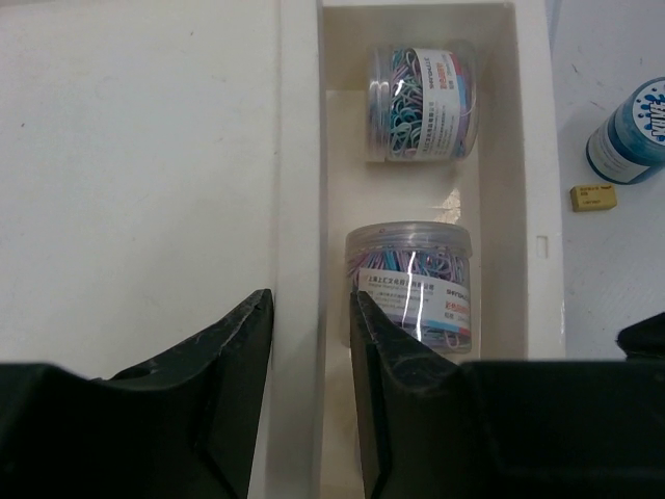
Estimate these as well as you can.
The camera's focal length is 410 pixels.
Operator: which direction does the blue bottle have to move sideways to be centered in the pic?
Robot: left
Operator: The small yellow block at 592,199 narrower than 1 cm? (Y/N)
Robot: N
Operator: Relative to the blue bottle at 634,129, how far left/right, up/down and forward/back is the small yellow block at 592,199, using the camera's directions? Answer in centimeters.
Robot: 0.2 cm left / 4.8 cm down / 4.7 cm forward
